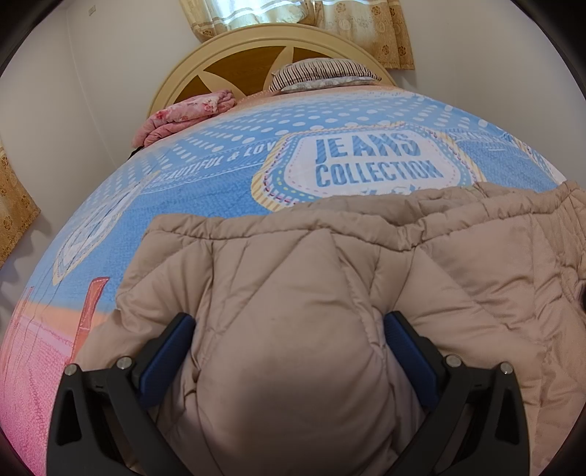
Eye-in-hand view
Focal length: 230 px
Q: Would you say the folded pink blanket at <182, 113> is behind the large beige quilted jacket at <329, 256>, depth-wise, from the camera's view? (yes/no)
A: yes
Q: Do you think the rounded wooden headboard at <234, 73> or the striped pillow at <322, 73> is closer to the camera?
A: the striped pillow
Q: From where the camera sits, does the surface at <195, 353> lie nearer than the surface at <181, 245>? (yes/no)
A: yes
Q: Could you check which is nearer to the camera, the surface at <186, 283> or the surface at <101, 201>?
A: the surface at <186, 283>
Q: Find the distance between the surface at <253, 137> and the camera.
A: 45.3 centimeters
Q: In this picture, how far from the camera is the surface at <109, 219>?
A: 35.5 centimeters
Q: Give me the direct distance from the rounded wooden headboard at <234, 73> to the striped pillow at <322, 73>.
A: 60.4 centimeters
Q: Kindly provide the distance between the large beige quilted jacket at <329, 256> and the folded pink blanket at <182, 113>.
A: 115.6 centimeters
